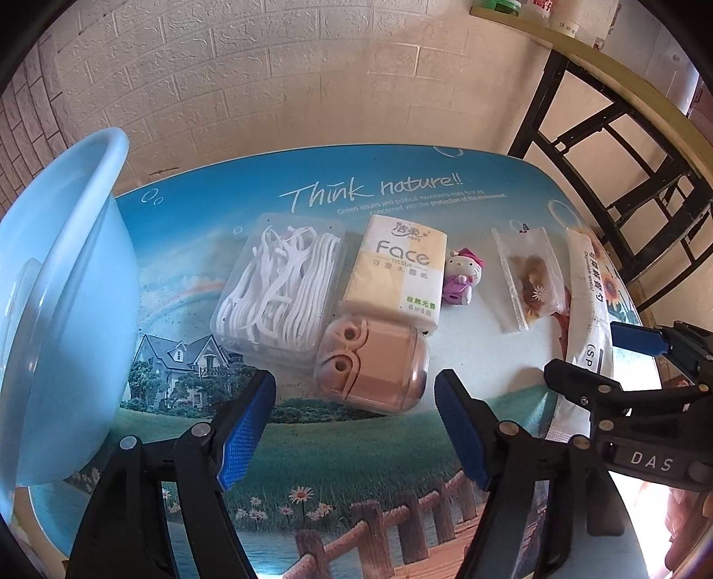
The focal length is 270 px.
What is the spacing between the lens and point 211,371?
12.5 cm

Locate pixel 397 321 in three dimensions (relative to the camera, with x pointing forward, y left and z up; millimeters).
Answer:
(125, -19, -9)

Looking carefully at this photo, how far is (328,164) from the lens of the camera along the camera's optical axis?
0.214 meters

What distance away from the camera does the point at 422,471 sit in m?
0.108

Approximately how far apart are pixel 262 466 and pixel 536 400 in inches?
5.89

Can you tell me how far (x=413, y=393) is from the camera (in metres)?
0.105

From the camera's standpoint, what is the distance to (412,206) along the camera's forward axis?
0.629 ft

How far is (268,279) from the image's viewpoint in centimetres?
12.9

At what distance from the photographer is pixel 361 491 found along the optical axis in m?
0.102

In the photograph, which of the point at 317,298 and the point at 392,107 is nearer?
the point at 317,298

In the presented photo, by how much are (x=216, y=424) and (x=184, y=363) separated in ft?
0.241

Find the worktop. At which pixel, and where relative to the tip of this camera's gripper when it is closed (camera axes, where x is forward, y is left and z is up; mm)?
(187,250), offset (31, 116, 70)

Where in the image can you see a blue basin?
(63, 312)

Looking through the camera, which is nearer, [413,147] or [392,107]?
[413,147]

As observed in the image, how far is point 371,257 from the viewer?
0.449ft

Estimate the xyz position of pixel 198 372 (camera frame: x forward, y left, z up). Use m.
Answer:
(0.124, 0.082, -0.037)

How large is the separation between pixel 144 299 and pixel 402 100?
23.39 inches

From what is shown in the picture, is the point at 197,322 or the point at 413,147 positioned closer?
the point at 197,322

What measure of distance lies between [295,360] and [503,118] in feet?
2.418
